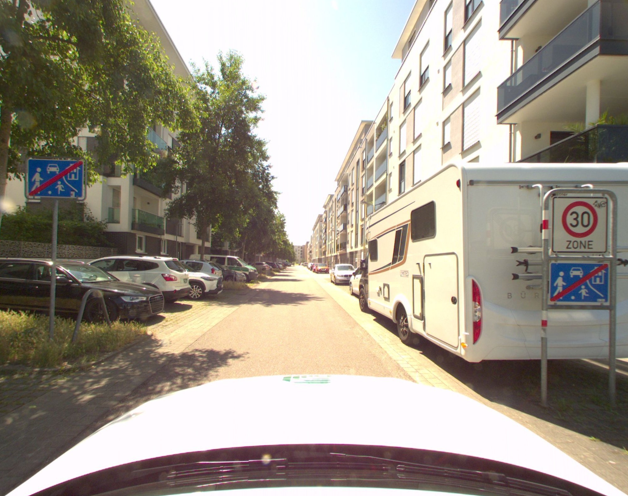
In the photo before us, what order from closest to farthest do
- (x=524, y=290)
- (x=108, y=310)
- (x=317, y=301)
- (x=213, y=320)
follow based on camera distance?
(x=524, y=290)
(x=108, y=310)
(x=213, y=320)
(x=317, y=301)

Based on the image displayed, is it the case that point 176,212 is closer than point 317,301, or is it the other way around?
point 317,301

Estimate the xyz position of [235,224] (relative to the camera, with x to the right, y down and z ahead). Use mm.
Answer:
(-4875, -1412, 18501)

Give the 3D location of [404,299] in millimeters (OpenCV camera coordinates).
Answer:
(1628, 932, 5524)

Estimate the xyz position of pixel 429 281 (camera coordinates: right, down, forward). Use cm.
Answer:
(170, 49, 452)

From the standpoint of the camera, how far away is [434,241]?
4.38m

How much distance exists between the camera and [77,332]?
16.7 feet

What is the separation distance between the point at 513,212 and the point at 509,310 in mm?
1185

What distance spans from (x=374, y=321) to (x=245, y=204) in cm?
1024

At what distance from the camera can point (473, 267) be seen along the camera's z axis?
3758 millimetres

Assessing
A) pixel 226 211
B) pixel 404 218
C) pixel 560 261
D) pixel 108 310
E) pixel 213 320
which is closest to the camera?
pixel 560 261

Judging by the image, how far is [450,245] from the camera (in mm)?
3954

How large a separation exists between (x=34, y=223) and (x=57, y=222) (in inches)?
171

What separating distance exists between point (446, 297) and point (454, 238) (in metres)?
0.78

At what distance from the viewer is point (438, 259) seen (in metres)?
4.27

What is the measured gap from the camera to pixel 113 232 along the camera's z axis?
18.5m

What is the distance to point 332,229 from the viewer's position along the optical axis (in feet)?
215

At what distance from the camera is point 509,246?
3754mm

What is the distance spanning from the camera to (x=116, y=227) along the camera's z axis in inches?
727

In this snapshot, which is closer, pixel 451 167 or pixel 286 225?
pixel 451 167

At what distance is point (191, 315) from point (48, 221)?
395 inches

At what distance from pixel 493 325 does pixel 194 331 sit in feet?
18.4

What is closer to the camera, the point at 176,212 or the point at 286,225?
the point at 176,212
